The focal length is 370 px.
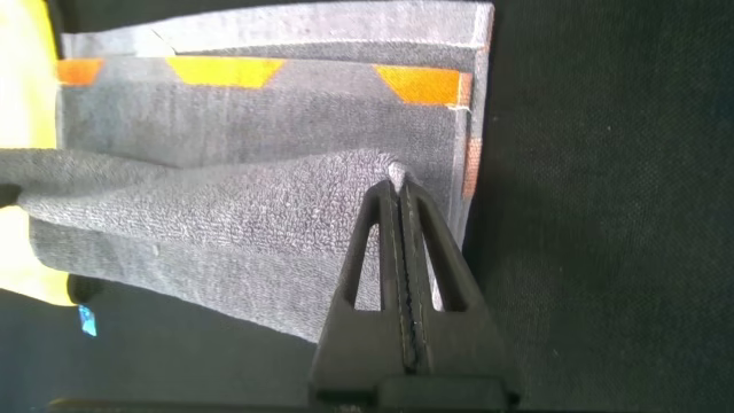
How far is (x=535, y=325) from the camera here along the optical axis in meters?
0.20

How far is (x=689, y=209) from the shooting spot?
0.561 feet

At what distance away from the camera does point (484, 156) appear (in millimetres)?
200

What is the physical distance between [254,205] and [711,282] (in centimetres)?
22.0

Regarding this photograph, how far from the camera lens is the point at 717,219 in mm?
168

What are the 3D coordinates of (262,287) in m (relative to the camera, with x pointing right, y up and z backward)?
(-0.063, -0.048, -0.231)

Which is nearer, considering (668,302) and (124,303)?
(668,302)

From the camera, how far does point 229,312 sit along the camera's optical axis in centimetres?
24.8

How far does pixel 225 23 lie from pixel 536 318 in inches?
10.11

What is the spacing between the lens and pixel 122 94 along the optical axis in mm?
262

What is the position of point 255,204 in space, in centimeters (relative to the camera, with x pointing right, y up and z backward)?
(-5.5, 0.3, -18.7)

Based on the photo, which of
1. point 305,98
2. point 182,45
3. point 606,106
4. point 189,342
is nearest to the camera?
point 606,106

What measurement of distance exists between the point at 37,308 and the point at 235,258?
0.969 feet

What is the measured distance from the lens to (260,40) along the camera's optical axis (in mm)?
223

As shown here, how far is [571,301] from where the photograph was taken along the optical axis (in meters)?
0.19

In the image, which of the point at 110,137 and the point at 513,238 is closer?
the point at 513,238

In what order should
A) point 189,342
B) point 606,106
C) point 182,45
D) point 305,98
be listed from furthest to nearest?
point 189,342 → point 182,45 → point 305,98 → point 606,106

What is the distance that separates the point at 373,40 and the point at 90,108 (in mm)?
226

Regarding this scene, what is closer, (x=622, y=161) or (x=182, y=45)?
(x=622, y=161)

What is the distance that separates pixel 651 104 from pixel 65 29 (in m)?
0.40

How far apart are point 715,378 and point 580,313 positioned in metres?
0.06

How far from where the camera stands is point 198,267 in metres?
0.25

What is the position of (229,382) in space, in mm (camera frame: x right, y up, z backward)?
(-104, -134, -288)
